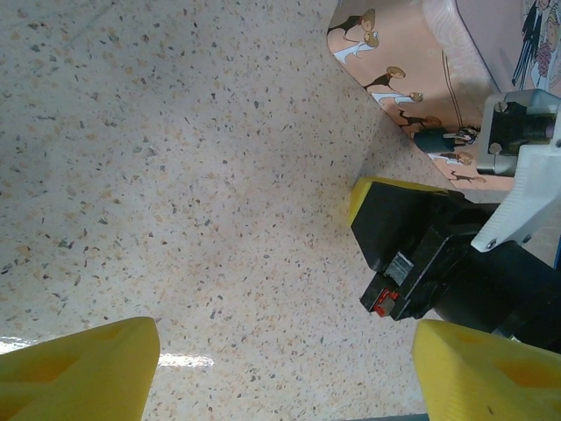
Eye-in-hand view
The depth at the spot at (315, 324) is 9.9 inches.
The depth at the spot at (392, 158) is 11.4 inches.
The depth at the spot at (401, 12) is 7.2 inches.
